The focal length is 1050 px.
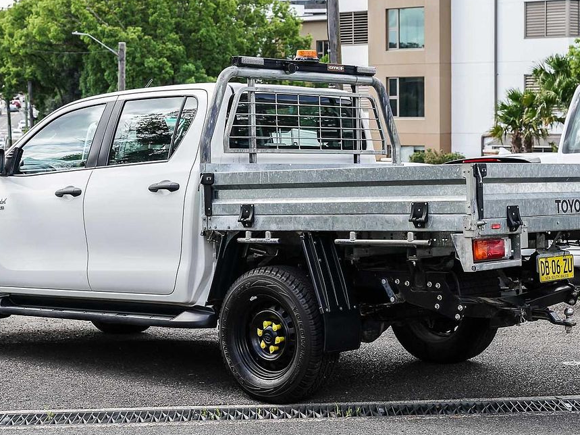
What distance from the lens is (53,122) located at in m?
8.16

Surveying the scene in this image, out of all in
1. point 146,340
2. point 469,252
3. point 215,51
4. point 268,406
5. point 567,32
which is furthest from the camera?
point 215,51

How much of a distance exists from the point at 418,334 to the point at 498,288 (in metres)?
1.41

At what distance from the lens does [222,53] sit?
46887 millimetres

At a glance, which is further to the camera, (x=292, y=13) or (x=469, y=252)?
(x=292, y=13)

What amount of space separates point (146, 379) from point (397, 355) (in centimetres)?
203

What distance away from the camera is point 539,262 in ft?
20.6

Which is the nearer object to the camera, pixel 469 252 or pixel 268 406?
pixel 469 252

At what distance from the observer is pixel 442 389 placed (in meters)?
6.97

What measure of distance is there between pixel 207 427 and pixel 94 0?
43073mm

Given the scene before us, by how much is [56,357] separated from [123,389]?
152 cm

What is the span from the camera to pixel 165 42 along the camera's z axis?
4582 cm

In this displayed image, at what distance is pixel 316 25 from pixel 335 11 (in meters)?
36.3

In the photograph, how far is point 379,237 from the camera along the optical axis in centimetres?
608

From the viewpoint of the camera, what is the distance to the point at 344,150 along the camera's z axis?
8.17 meters

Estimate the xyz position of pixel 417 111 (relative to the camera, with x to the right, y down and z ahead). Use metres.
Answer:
(5.12, -4.27, 42.18)

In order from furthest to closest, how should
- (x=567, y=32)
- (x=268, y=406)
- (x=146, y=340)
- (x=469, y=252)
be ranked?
1. (x=567, y=32)
2. (x=146, y=340)
3. (x=268, y=406)
4. (x=469, y=252)

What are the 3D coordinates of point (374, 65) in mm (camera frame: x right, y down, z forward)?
(3438, -6175, 42765)

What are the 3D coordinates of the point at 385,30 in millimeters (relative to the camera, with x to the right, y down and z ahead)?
(3833, -7516, 42256)

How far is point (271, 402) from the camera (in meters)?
6.56

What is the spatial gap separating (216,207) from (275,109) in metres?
1.21

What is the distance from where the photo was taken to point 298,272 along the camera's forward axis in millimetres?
6474

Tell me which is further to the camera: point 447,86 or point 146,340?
point 447,86
